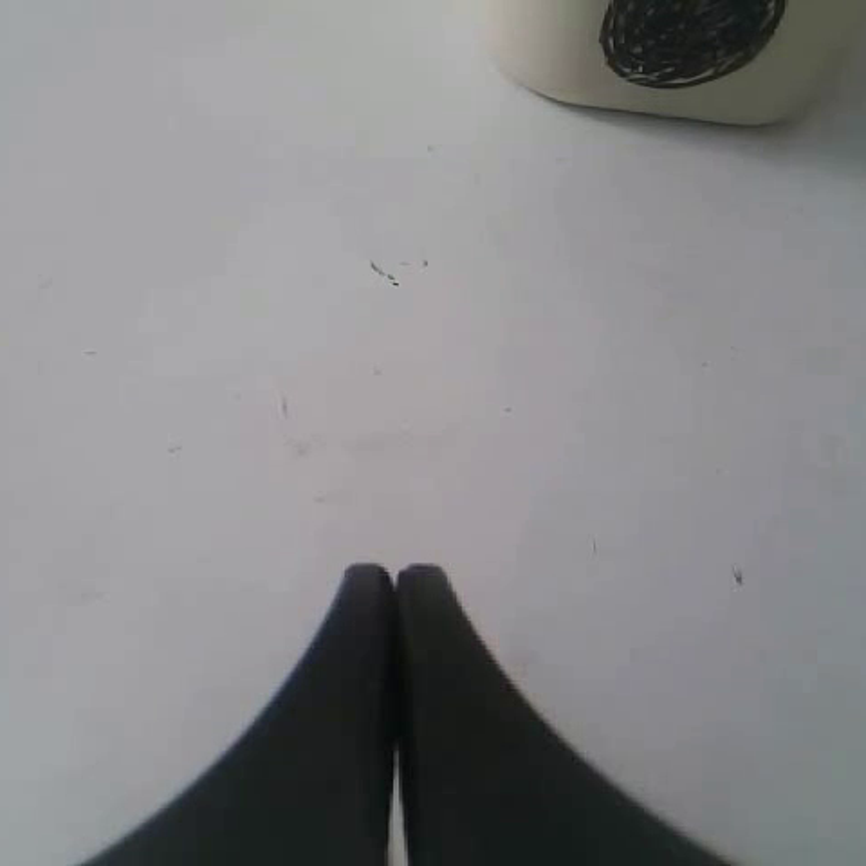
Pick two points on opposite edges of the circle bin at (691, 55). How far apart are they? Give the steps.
Physical span ≈ 13.7 cm
Opposite edges: (498, 62), (834, 62)
Span in pixels = 834 - 498 = 336 px
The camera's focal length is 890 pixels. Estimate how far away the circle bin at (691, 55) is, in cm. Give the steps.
Depth = focal length · physical span / span in pixels = 890 · 13.7 / 336 = 36.3 cm
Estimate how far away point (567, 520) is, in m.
0.262
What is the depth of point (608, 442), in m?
0.283
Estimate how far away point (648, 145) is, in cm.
38.4
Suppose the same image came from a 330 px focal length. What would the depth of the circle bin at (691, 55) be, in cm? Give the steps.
Depth = focal length · physical span / span in pixels = 330 · 13.7 / 336 = 13.5 cm
